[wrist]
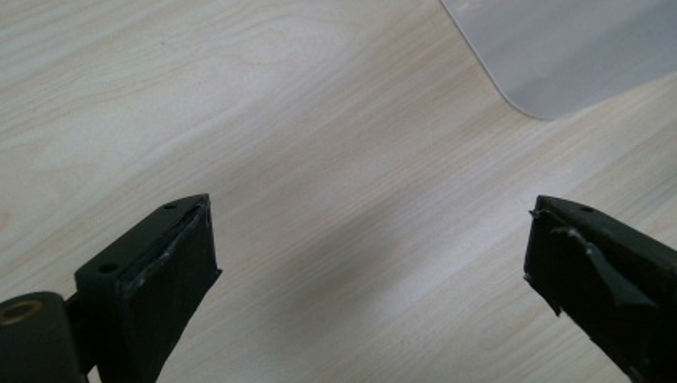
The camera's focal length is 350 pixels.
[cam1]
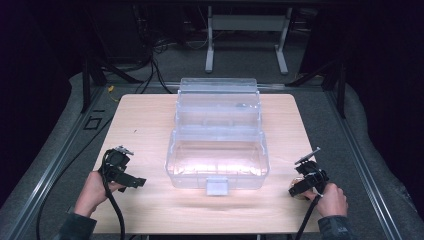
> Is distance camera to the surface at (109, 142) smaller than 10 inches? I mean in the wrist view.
Yes.
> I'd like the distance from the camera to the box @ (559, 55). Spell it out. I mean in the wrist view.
Seven inches.
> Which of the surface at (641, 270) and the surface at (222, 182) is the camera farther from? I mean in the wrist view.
The surface at (222, 182).
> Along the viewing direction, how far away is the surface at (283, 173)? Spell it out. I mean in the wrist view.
Six inches.
